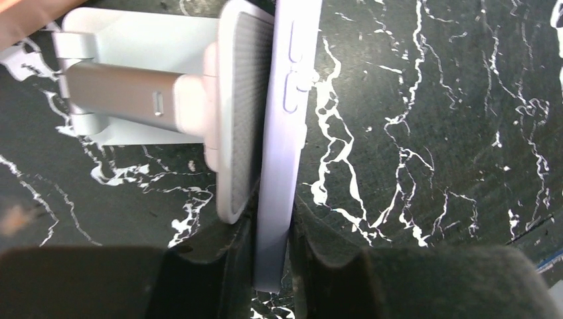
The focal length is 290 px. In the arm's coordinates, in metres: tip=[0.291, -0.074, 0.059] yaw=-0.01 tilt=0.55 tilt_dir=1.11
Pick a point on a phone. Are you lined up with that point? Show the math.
Phone: at (298, 13)
Where the gripper would land: (254, 164)
Error right in the picture ≈ -0.006 m (as if seen from straight overhead; perspective puts the point's pixel right of the landing spot)
Error up in the picture ≈ 0.080 m
Picture right, in the arm's axes = (cos(yaw), sin(yaw)) = (cos(-0.01), sin(-0.01)) = (1.000, -0.010)
Picture up, in the arm's axes = (-sin(yaw), cos(yaw)) = (0.010, 1.000)
Move = error right × picture right + error up × picture up = -0.006 × (1.000, -0.010) + 0.080 × (0.010, 1.000) = (-0.005, 0.080) m
Goal = tip + move = (0.291, -0.074) + (-0.005, 0.080) = (0.286, 0.006) m
Distance to move = √((-0.005)² + 0.080²) = 0.080 m
Lined up (within 0.02 m)? 0.080 ≥ 0.02, so no
